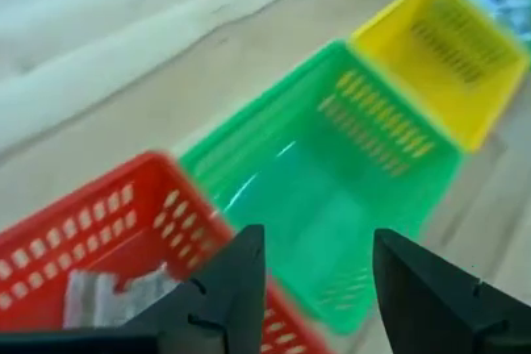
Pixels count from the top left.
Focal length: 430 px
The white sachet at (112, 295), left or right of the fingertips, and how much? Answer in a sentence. Measured sideways from the fingers, the position of the white sachet at (112, 295) is 9.3 cm to the left.
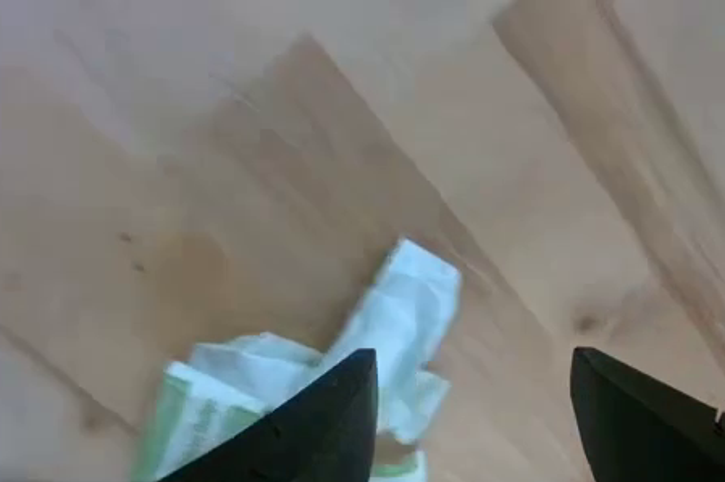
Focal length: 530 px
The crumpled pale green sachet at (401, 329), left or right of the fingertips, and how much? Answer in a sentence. Measured sideways from the fingers, the position of the crumpled pale green sachet at (401, 329) is 1.9 cm to the left.
